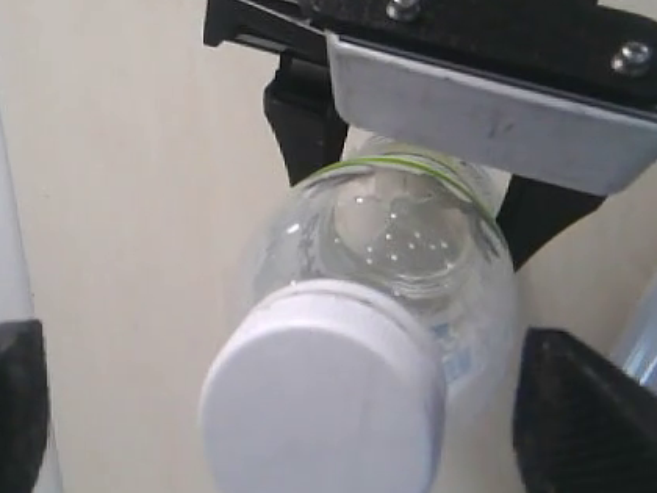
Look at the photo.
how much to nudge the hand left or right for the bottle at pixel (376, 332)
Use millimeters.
Maybe 13 mm to the right.
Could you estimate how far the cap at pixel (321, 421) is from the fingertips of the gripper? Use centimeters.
Roughly 0.8 cm.
